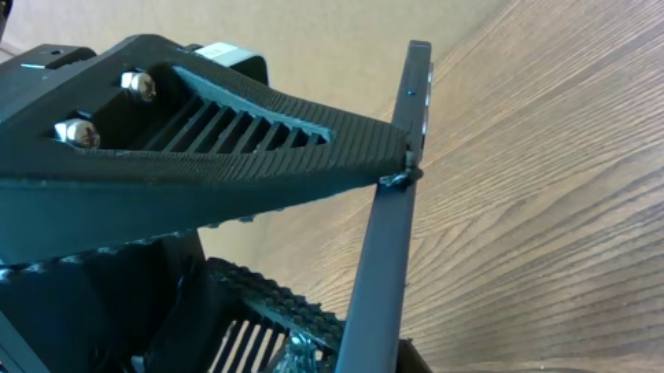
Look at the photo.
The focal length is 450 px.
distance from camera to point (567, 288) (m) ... 0.266
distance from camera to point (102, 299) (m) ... 0.120
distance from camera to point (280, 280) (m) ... 0.750
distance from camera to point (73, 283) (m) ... 0.109
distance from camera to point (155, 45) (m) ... 0.106
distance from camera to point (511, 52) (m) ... 0.424
